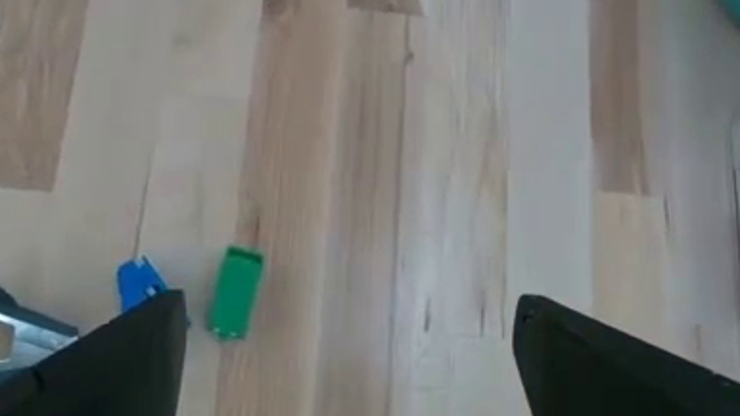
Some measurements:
<question>Determine whether the small green block is within 23 cm of the end-effector fingertips. (Y/N)</question>
<answer>Y</answer>
